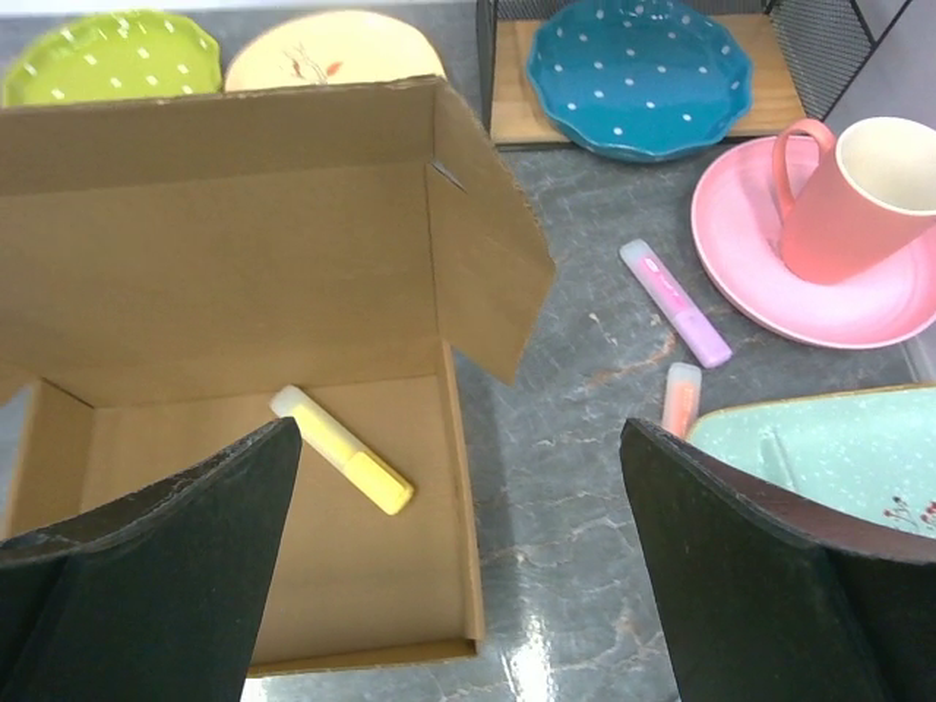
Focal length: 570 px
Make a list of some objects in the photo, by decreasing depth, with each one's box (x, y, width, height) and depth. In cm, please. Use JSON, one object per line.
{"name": "light green tray", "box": [3, 10, 219, 95], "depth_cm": 54.4}
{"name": "beige plate", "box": [225, 10, 220, 81], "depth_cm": 54.4}
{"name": "blue polka dot bowl", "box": [526, 0, 227, 162], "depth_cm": 51.0}
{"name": "black mesh organizer", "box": [477, 0, 436, 130], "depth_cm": 48.8}
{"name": "pink plate", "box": [692, 137, 244, 213], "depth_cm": 47.1}
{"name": "purple highlighter", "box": [619, 240, 114, 129], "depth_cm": 41.0}
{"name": "pink mug", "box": [772, 117, 164, 168], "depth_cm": 40.4}
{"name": "orange highlighter", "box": [661, 363, 41, 76], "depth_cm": 40.0}
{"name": "light green tray", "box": [689, 386, 247, 152], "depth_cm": 38.3}
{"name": "yellow highlighter", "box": [271, 386, 143, 129], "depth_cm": 37.0}
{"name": "cardboard box", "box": [0, 79, 554, 594], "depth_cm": 26.0}

